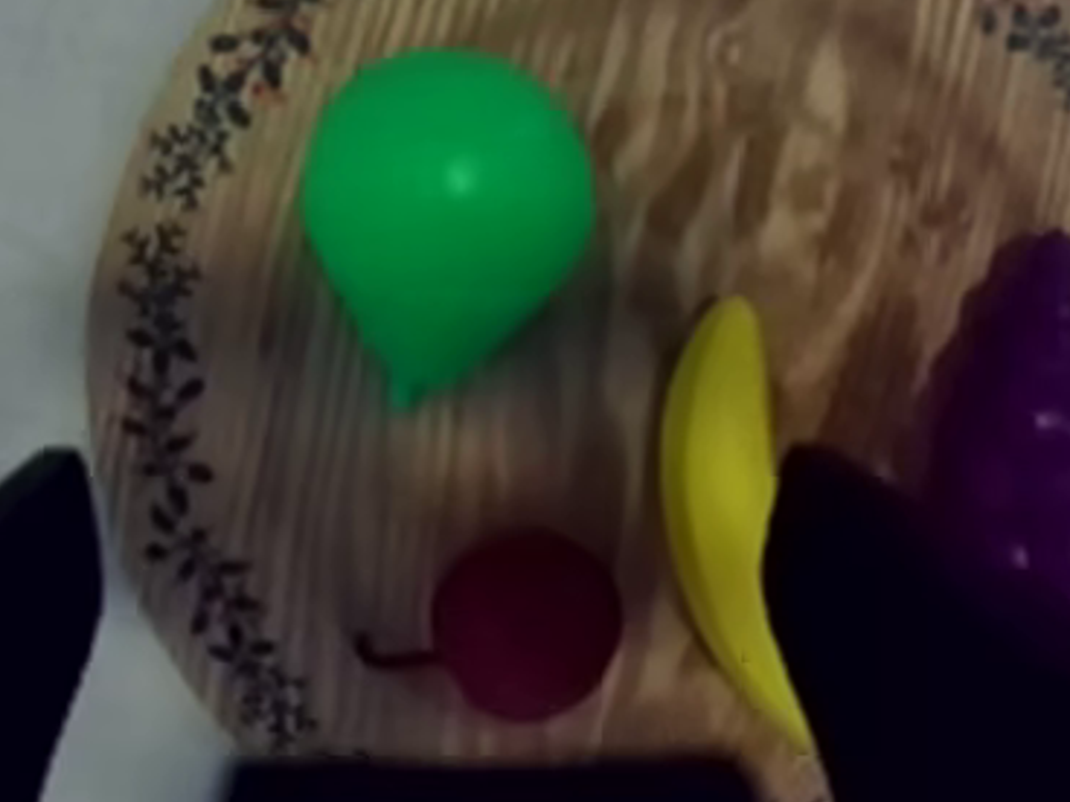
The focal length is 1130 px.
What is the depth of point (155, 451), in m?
0.312
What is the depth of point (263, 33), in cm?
30.0
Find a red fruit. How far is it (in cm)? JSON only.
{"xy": [524, 623], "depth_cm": 26.9}
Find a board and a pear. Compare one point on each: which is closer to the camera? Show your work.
Board: pixel (809, 50), depth: about 29.2 cm
Pear: pixel (446, 199), depth: about 24.6 cm
Depths: 24.6 < 29.2
Answer: pear
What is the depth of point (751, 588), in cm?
26.9
